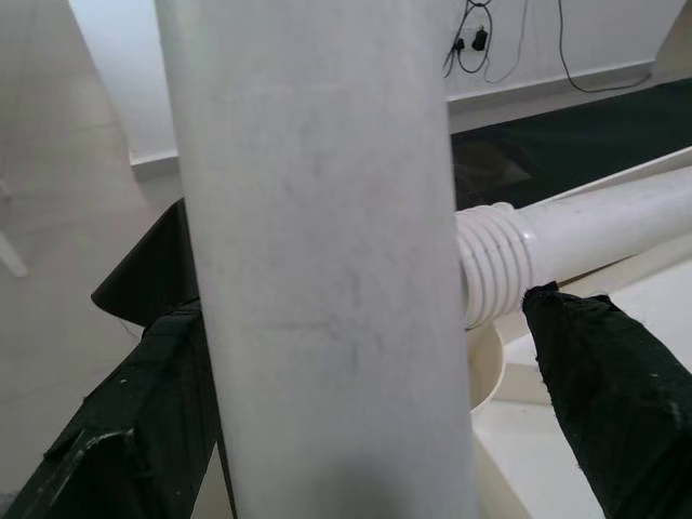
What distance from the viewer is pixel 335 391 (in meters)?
0.059

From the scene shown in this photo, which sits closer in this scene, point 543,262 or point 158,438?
point 158,438

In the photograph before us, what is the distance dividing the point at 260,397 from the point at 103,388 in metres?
0.026

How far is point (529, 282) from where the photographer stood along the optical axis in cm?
19.3

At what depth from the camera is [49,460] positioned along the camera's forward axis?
0.059 metres

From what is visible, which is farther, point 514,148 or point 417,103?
point 514,148

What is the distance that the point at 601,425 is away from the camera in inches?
2.79

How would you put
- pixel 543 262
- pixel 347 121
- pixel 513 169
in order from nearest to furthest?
pixel 347 121, pixel 543 262, pixel 513 169

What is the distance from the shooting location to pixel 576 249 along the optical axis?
210mm

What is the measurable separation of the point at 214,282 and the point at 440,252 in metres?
0.035

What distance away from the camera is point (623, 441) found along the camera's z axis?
0.066 metres

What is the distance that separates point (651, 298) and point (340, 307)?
0.287 m

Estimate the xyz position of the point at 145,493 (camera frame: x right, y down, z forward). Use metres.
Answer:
(-0.029, 0.034, 0.063)

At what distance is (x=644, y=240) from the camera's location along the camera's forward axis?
0.233 m

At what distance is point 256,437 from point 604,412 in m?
0.055

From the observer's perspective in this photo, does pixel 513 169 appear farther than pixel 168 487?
Yes

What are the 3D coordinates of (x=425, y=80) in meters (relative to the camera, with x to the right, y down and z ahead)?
(0.011, -0.025, 0.063)

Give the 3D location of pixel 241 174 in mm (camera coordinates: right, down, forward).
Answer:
(-15, -11, 60)

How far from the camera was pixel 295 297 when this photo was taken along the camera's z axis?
0.059 m

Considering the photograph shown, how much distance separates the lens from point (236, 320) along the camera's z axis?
6.6 cm

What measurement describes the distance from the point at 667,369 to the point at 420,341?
0.041m

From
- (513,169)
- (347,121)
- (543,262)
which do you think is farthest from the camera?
(513,169)

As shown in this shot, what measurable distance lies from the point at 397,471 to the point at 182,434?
3.6cm
